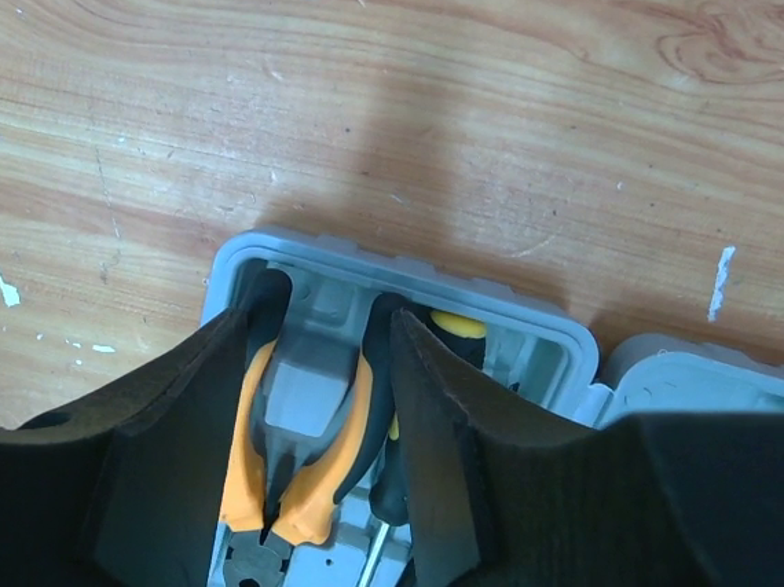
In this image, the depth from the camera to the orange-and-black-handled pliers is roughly 20.2 cm.
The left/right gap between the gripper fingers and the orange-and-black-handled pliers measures 2.4 cm left.
